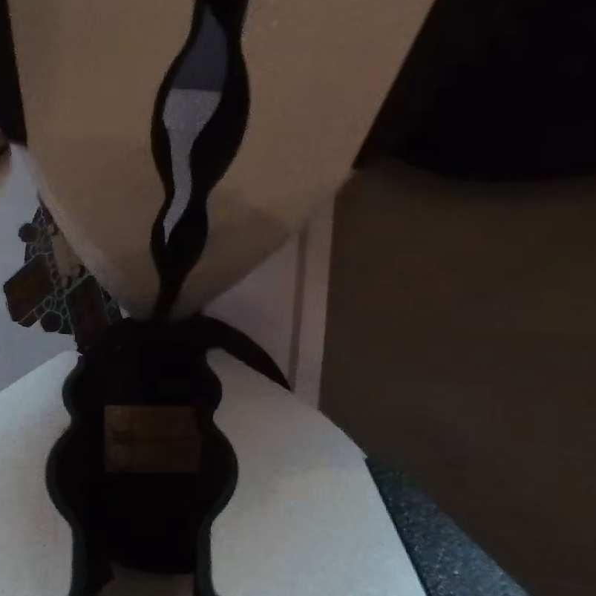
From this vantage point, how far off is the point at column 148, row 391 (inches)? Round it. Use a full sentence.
Looking through the camera, the point at column 148, row 391 is about 5 inches away.
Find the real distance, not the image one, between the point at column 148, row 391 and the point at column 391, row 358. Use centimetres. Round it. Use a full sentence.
The direct distance between the point at column 148, row 391 and the point at column 391, row 358 works out to 7 centimetres.
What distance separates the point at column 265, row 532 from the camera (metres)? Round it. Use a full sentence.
Along the camera's viewing axis, the point at column 265, row 532 is 0.08 metres out.
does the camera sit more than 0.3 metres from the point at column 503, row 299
no
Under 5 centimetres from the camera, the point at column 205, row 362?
no
